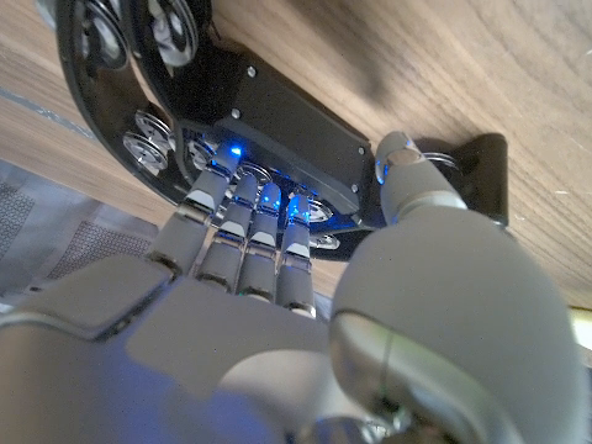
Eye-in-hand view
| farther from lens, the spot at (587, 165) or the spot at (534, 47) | The spot at (587, 165) |
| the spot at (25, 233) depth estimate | 42cm |
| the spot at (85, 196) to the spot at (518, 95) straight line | 59cm |
